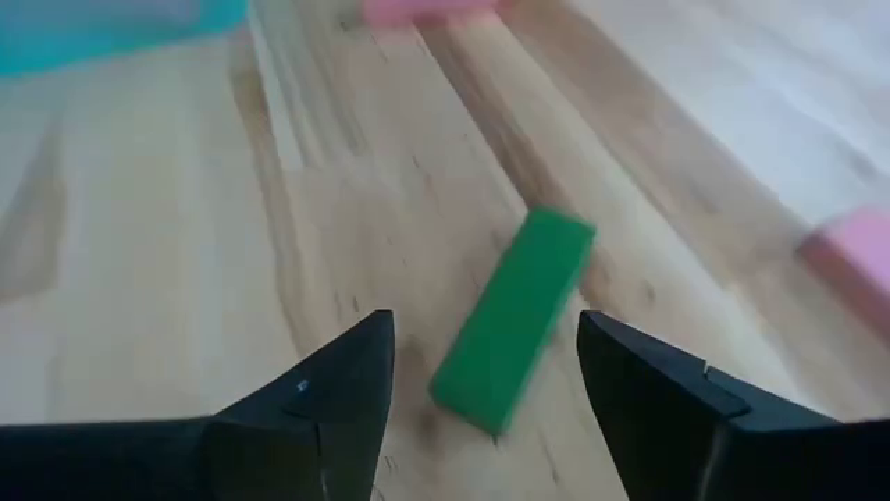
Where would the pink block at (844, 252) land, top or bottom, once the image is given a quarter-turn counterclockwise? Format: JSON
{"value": "top"}
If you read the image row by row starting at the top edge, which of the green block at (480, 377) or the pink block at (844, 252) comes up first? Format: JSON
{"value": "the pink block"}
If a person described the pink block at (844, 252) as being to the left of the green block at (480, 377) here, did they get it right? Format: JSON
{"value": "no"}
